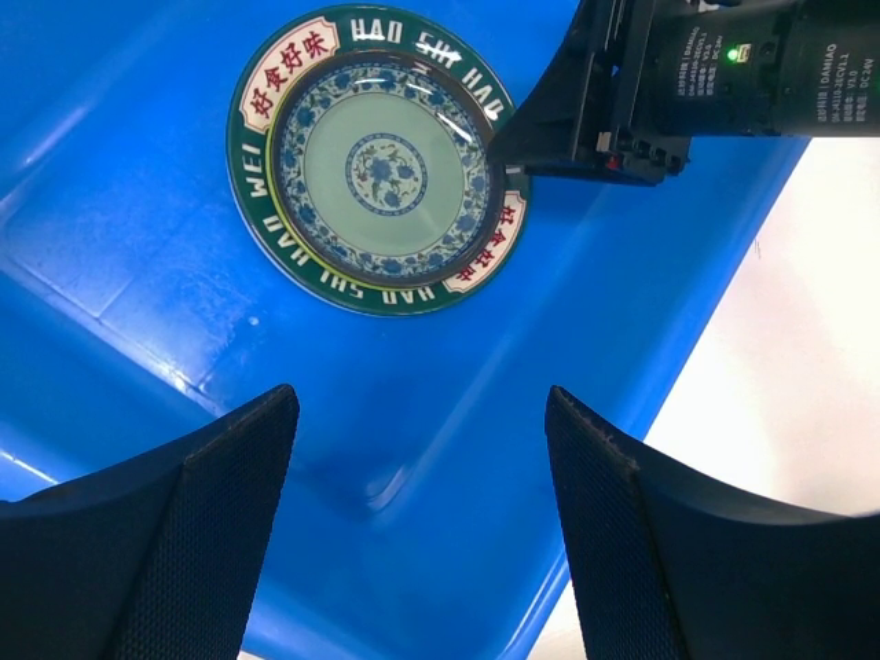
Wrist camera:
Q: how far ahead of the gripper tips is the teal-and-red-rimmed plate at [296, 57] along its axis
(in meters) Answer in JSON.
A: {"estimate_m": 0.25}
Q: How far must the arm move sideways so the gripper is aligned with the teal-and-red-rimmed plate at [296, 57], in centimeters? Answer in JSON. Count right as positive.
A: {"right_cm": -8}
